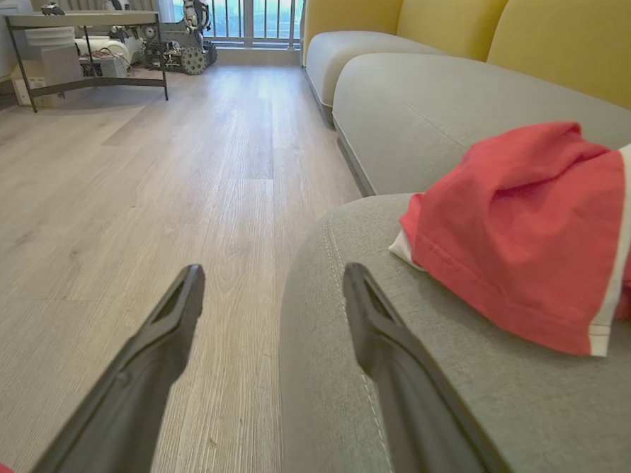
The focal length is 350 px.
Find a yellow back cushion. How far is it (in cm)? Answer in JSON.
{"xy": [612, 29], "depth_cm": 84.9}
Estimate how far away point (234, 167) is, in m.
1.30
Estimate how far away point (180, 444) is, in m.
0.49
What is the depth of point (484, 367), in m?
0.19
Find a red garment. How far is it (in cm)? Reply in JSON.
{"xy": [552, 231], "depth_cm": 18.0}
